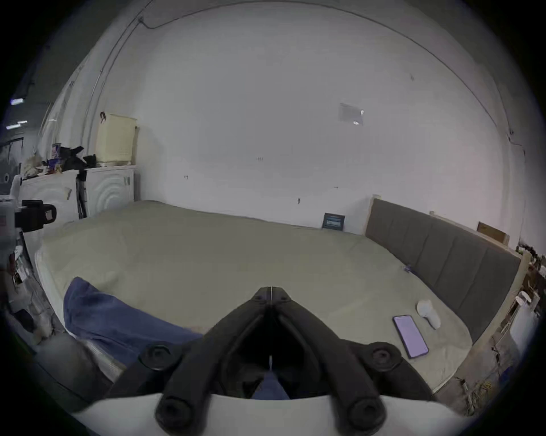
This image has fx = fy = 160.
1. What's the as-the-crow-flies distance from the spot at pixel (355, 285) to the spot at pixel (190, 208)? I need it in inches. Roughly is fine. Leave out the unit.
53
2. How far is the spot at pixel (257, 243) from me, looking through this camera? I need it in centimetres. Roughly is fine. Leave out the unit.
79
